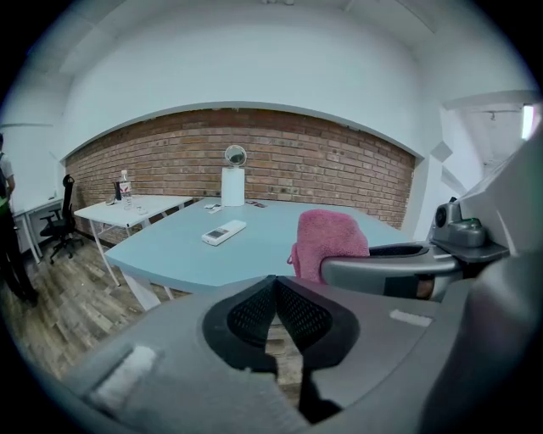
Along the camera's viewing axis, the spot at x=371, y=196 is 103.0cm out.
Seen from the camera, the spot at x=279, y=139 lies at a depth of 86.0cm.
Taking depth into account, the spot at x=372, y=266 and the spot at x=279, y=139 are 97.3cm apart.
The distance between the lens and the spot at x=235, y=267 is 25.1cm.
